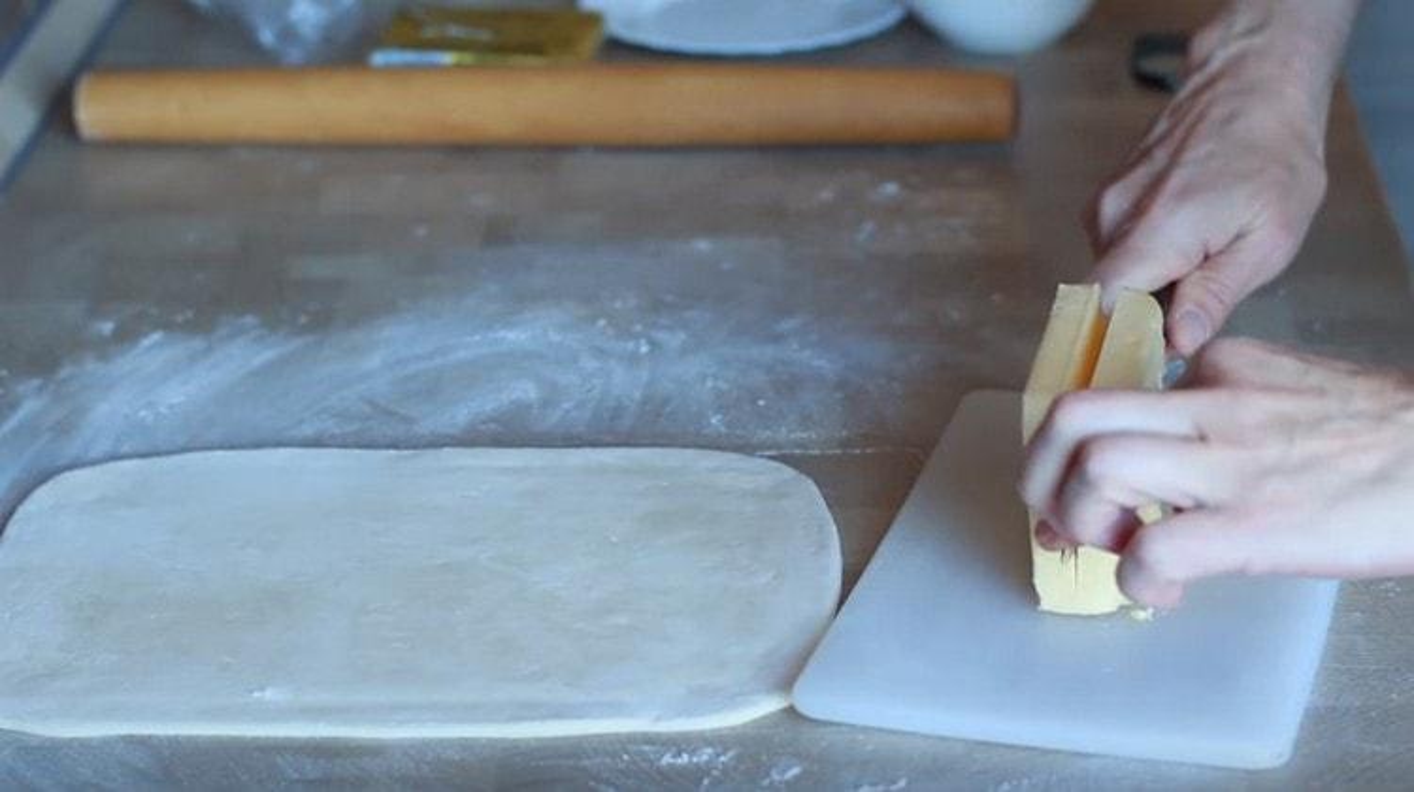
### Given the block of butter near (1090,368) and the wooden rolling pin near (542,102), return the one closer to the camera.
The block of butter

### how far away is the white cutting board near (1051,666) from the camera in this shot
1.14 metres

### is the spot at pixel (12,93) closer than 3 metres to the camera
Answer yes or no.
Yes

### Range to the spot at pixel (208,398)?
1.35 metres

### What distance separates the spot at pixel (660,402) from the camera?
1.33 metres

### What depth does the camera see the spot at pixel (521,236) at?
1.46 metres

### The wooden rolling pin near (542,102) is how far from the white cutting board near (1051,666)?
0.50 metres

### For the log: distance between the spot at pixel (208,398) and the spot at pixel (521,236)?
0.19 metres

